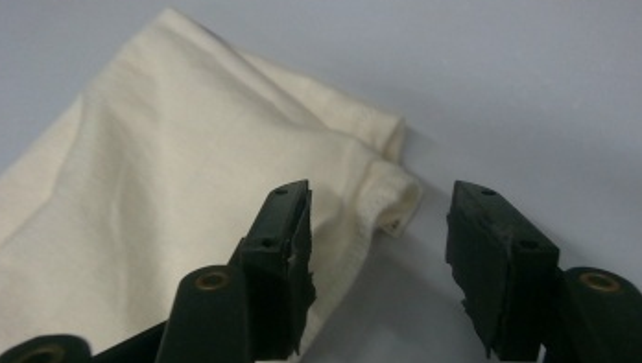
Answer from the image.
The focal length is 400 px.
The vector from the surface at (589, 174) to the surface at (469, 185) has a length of 6 centimeters.
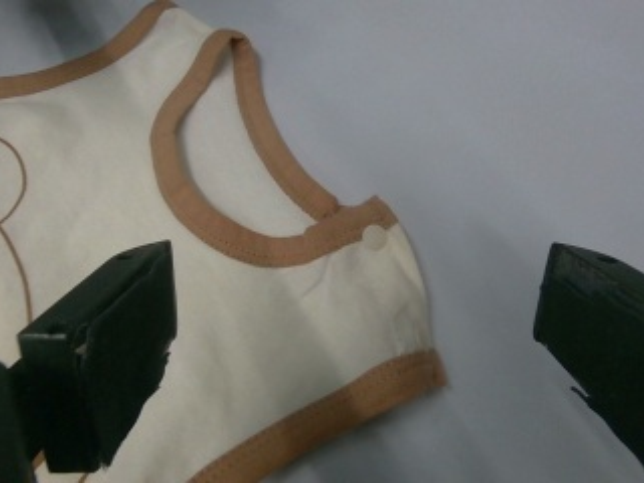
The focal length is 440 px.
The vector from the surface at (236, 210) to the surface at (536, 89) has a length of 14 centimeters.
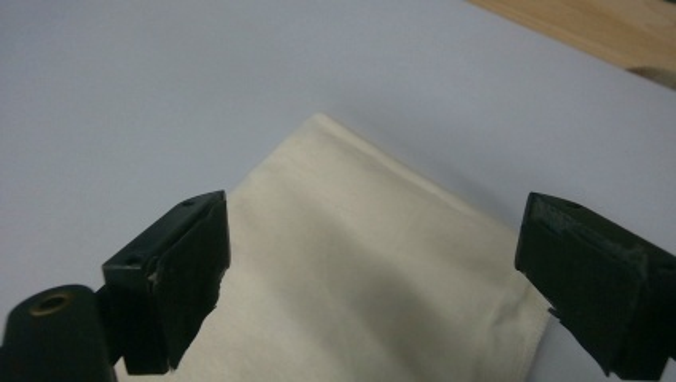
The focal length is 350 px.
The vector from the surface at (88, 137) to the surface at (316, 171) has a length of 16 centimeters.
